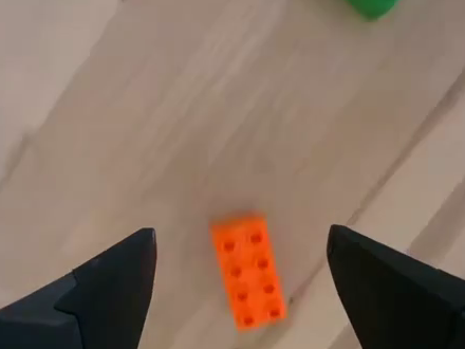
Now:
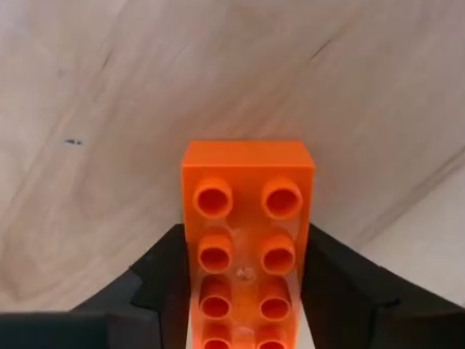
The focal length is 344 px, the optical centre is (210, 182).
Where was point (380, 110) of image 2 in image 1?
[319, 192]
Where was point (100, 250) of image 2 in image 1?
[194, 275]
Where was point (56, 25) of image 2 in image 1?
[185, 167]
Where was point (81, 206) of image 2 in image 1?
[186, 251]
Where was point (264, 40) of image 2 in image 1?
[271, 168]
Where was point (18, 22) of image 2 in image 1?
[168, 167]
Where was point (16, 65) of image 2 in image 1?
[163, 184]
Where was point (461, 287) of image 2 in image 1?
hidden
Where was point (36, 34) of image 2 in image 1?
[175, 171]
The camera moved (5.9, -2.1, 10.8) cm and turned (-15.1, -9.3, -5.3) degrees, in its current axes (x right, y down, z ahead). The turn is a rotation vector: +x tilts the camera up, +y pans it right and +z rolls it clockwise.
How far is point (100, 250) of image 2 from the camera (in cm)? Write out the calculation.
Match in image 1: (194, 275)
Lens distortion: small
Without the rotation = (194, 275) rotated by (15.1, 9.3, 5.3) degrees = (246, 183)
Parallax in x = 246 - 100 = 146 px
Pixels from centre = 246 - 210 = 36 px
Depth = (focal length * move right - pixels from centre * move ahead) / parallax = (344 * 5.9 - 36 * 10.8) / 146 = (2029.6 - 388.8) / 146 = 1640.8 / 146 = 11.2 cm
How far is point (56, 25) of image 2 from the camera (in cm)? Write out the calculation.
Match in image 1: (185, 167)
Lens distortion: small
Without the rotation = (185, 167) rotated by (15.1, 9.3, 5.3) degrees = (247, 73)
Parallax in x = 247 - 56 = 191 px
Pixels from centre = 247 - 210 = 37 px
Depth = (focal length * move right - pixels from centre * move ahead) / parallax = (344 * 5.9 - 37 * 10.8) / 191 = (2029.6 - 399.6) / 191 = 1630 / 191 = 8.5 cm
